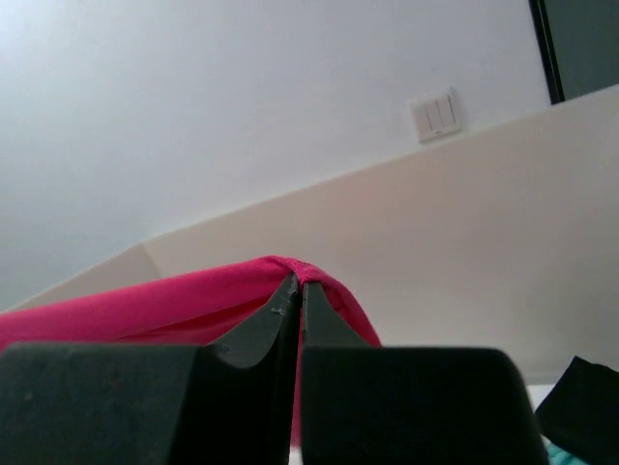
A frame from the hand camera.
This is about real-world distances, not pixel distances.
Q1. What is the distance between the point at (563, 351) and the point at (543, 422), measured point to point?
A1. about 0.222 m

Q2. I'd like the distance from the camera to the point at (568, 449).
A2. about 0.586 m

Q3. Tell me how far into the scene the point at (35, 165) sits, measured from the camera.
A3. about 1.150 m

